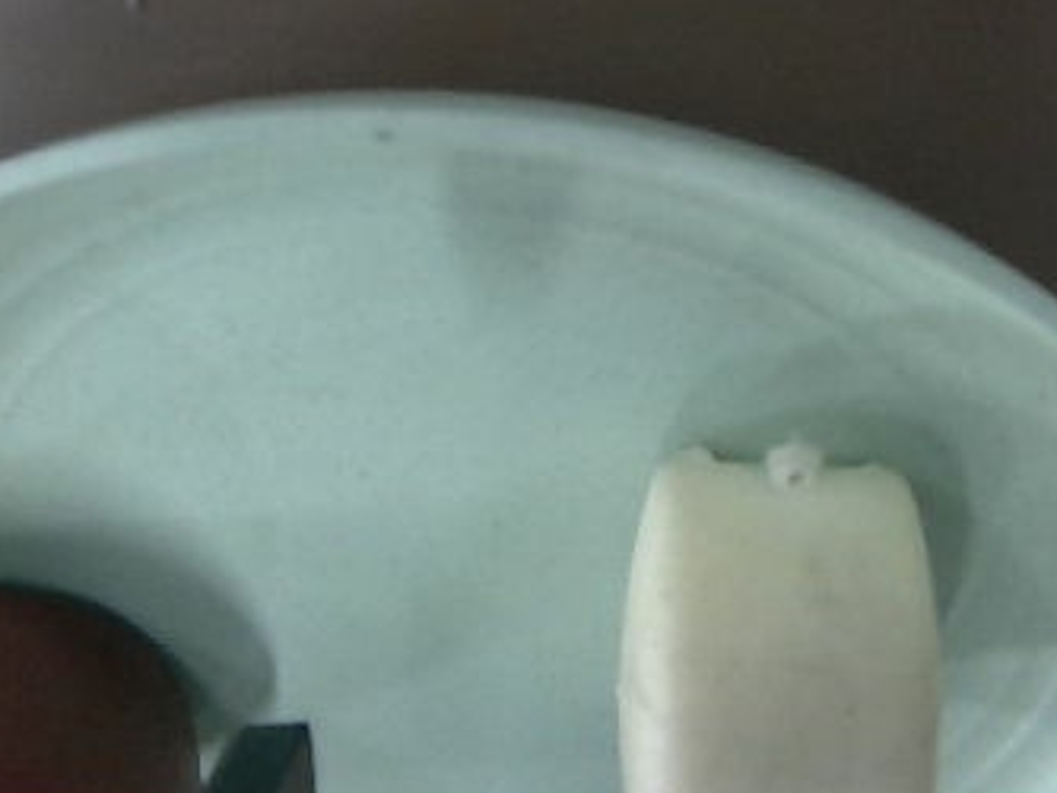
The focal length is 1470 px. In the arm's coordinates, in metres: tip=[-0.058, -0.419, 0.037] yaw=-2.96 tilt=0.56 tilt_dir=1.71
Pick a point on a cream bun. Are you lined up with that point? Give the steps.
Cream bun: pixel (782, 674)
Where the gripper would land: (752, 723)
Gap right in the image ≈ 0.003 m
Gap up in the image ≈ 0.004 m
Image right, in the arm's axes = (cos(yaw), sin(yaw)) = (cos(-2.96), sin(-2.96)) = (-0.984, -0.181)
Image up, in the arm's axes = (-sin(yaw), cos(yaw)) = (0.181, -0.984)
Move = gap right × image right + gap up × image up = 0.003 × (-0.984, -0.181) + 0.004 × (0.181, -0.984) = (-0.002, -0.004) m
New position = tip + move = (-0.058, -0.419) + (-0.002, -0.004) = (-0.060, -0.423) m
Distance to move = √((-0.002)² + (-0.004)²) = 0.004 m
Lined up (within 0.02 m)? 0.004 < 0.02, so yes
